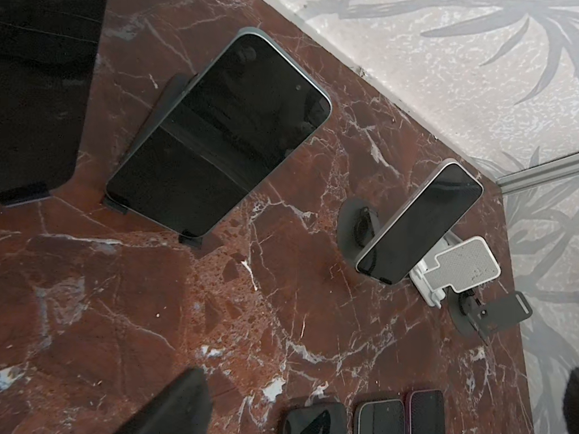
Question: What's the camera's distance to pixel 364,220? I need it in centimetres. Just the number.
Answer: 45.4

Question: Estimate the depth separation of pixel 557,104 relative to pixel 122,96. I need it in centimetres. Just the number.
Answer: 23.9

Question: Pixel 447,200 is how far from the camera? I need it in centimetres. Just the number.
Answer: 36.3

Question: Is pixel 305,332 nearer the camera than pixel 468,301, or is it the reverse?
Answer: pixel 305,332

Question: Depth to pixel 286,193, please. I need it in centimetres. Just the number.
Answer: 39.9

Question: Give an estimate of the distance between pixel 286,193 and pixel 447,200. I need it in centimetres. Just the number.
Answer: 16.5

